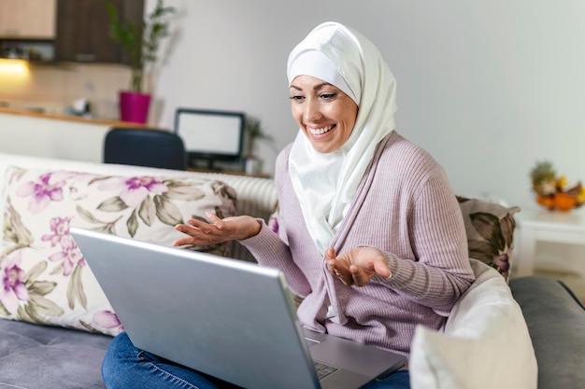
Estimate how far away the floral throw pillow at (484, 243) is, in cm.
158.5
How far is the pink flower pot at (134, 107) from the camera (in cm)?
509.4
